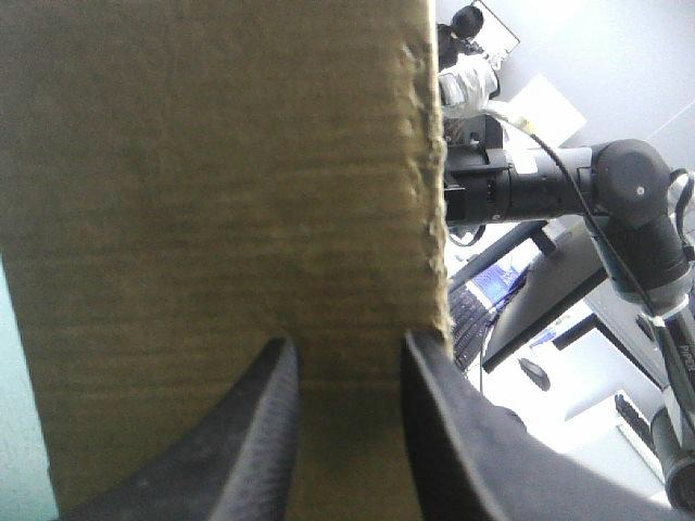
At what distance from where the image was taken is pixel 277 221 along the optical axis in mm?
116

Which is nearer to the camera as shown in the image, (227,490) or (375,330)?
(227,490)

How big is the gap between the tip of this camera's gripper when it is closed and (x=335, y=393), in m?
0.006

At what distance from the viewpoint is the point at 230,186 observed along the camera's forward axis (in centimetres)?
11.5

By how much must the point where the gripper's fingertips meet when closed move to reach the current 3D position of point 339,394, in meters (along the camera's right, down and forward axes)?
(-0.003, 0.005, 0.001)

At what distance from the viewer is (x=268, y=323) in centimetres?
12.0

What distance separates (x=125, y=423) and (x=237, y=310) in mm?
38

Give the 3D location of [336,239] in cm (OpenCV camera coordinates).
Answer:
(-0.2, 0.1, 11.6)

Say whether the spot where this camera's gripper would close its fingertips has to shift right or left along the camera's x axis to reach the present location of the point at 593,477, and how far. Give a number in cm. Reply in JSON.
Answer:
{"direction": "right", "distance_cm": 2.9}

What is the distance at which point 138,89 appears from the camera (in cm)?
11.3

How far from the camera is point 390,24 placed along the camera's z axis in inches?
4.29

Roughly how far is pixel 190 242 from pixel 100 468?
0.194 ft

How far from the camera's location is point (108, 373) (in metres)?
0.124

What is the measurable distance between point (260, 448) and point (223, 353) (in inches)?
1.78

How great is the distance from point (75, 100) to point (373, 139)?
0.207 feet

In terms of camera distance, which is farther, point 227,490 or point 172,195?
point 172,195

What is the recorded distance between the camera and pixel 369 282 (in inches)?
4.61

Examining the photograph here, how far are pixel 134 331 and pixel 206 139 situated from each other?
1.83 inches

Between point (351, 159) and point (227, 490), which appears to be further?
point (351, 159)

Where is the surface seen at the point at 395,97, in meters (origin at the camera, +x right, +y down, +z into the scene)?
(0.011, -0.028, 0.111)

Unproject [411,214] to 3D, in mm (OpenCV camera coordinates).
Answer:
(14, -4, 115)

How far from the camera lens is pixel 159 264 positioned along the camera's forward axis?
0.391 feet

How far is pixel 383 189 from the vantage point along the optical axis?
0.374ft

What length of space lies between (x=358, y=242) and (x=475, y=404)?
4.3 cm
